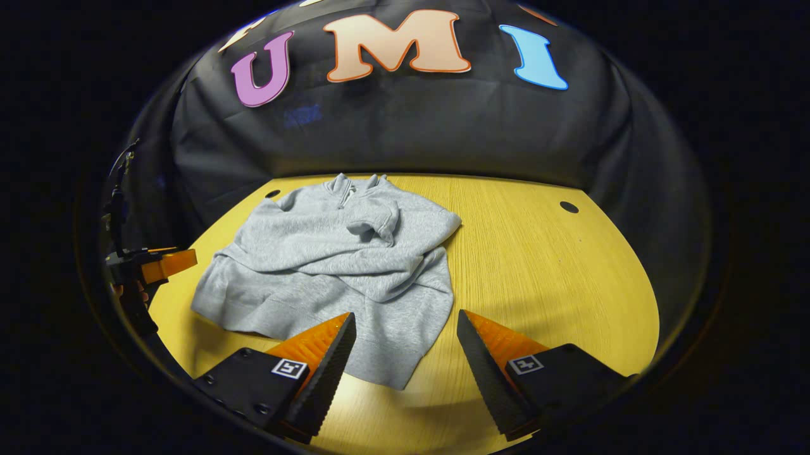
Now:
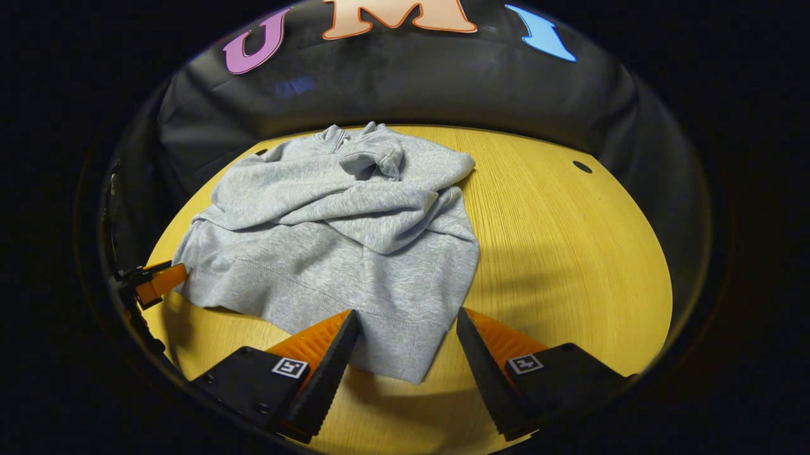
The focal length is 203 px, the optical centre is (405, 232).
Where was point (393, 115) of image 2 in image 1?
[395, 165]
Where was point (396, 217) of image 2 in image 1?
[389, 276]
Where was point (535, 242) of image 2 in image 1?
[504, 290]
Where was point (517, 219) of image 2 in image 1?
[491, 271]
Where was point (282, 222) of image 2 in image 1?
[300, 271]
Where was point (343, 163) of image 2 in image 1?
[349, 227]
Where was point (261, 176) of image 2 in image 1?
[280, 227]
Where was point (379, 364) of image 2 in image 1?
[372, 376]
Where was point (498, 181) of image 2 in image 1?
[481, 235]
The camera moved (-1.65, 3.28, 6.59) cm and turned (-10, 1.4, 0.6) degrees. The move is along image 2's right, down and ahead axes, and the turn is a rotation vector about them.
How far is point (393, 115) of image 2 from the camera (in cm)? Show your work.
Same point in image 1: (395, 165)
Lens distortion: too large to triangulate
Estimated depth ≈ 45.8 cm
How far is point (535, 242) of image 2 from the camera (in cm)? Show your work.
Same point in image 1: (504, 290)
Lens distortion: too large to triangulate
Estimated depth ≈ 19.8 cm
